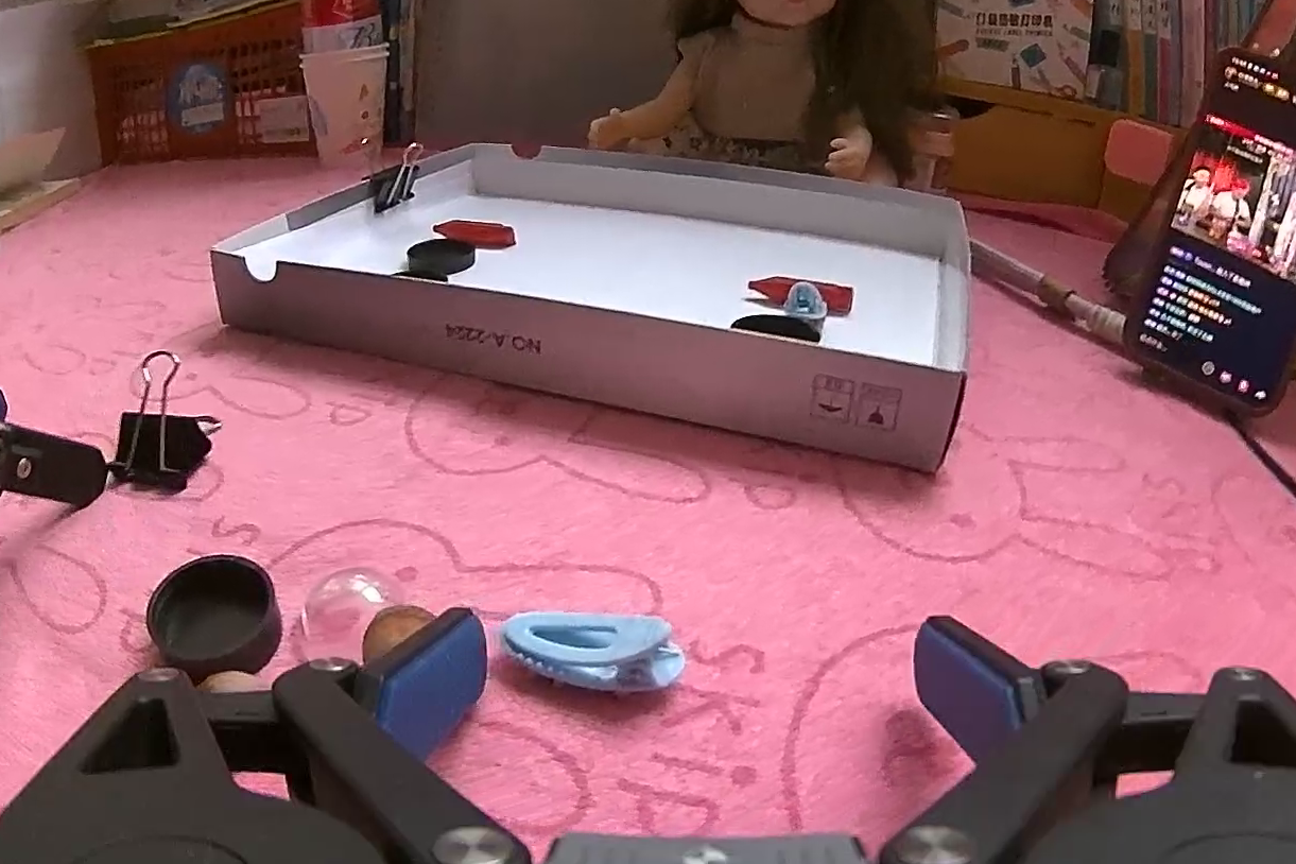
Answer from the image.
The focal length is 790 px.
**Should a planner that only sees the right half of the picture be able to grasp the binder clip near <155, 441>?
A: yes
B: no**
B

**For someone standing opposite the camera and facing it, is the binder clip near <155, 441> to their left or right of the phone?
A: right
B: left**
A

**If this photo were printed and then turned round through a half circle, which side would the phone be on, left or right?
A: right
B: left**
B

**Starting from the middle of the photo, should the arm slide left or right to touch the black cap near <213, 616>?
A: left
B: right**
A

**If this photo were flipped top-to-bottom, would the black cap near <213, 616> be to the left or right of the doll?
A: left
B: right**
A

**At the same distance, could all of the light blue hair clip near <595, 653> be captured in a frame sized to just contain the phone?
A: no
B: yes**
B

